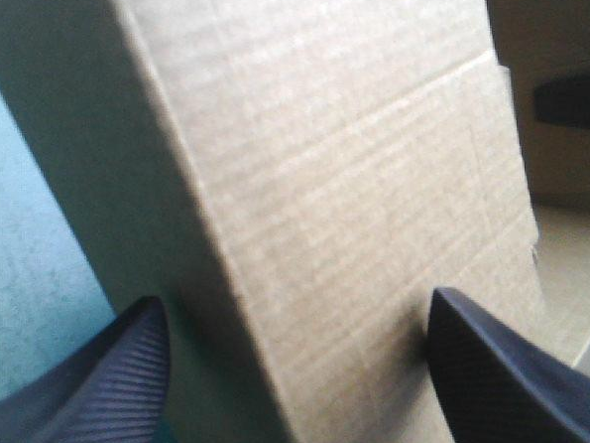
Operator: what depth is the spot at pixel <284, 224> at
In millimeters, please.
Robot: 97 mm.
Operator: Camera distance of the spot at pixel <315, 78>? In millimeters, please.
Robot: 101 mm.
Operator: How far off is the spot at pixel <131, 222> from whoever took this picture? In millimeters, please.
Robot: 115 mm.
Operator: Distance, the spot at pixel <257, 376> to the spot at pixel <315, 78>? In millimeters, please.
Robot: 62 mm.
